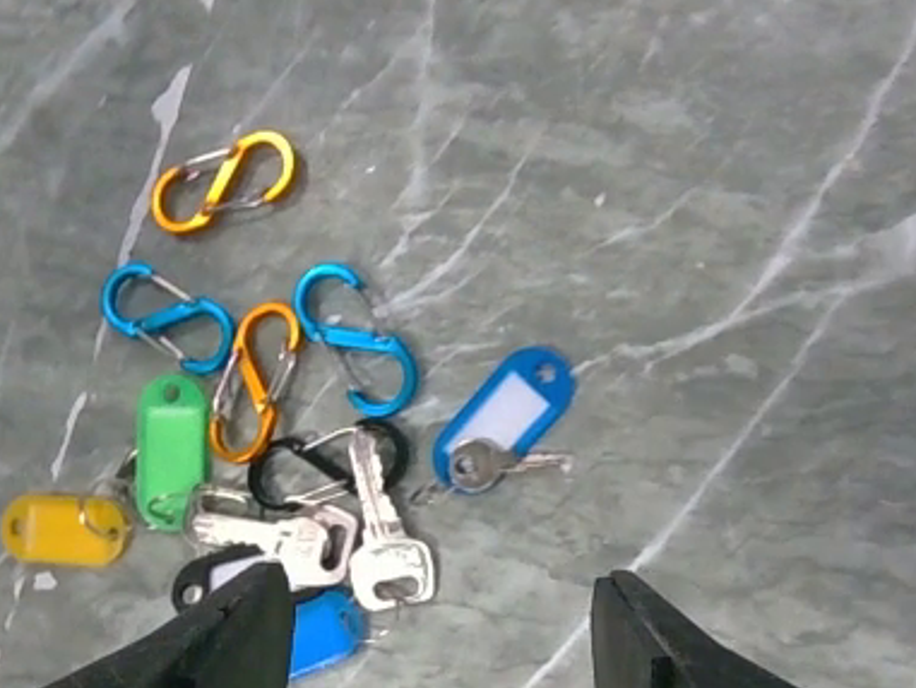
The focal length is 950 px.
(1) To drag the blue tag located at 532,390 away from the yellow key located at 44,525, should I pull it leftward in the picture?
Solution: no
(2) In an unmirrored copy of the camera image, which side of the blue tag located at 532,390 would the green key located at 174,405 appear on: left or right?
Solution: left
(3) From the camera's viewpoint, should the orange S-clip located at 232,157 be moved right or left to close the sideways gap to the yellow key located at 44,525?
Solution: left
(4) Which vertical rule-of-thirds line is the green key located at 174,405 farther from: left or right?
Solution: right
